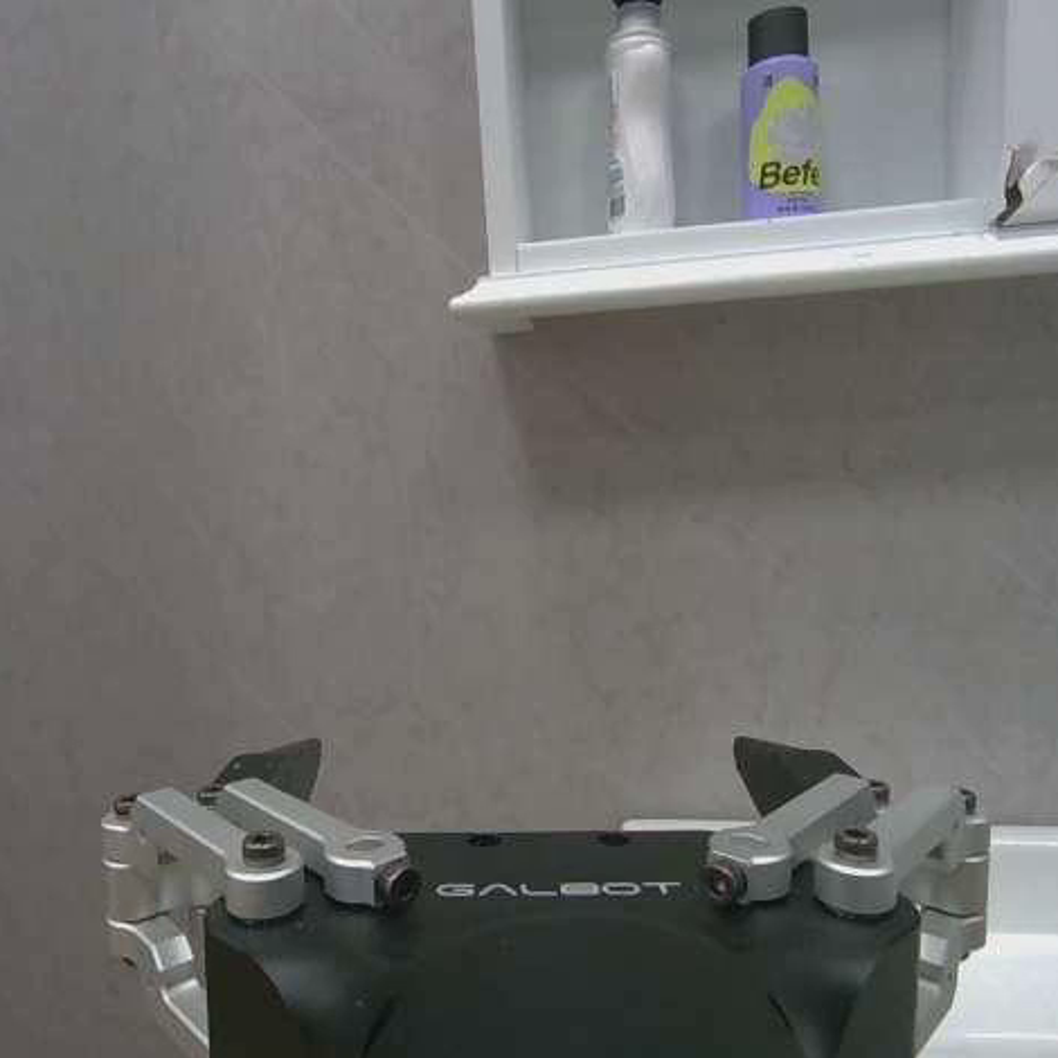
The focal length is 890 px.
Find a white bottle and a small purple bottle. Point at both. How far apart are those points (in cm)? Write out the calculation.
White bottle: at (642, 158), depth ≈ 53.3 cm
Small purple bottle: at (782, 79), depth ≈ 51.0 cm
Difference in the image plane ≈ 8.5 cm
Depth difference = 53.3 - 51.0 = 2.3 cm
Total distance = √(difference in the image plane² + depth difference²) = √(8.5² + 2.3²) = 8.8 cm
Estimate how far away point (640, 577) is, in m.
0.650
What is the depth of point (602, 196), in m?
0.607
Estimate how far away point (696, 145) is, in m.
0.590
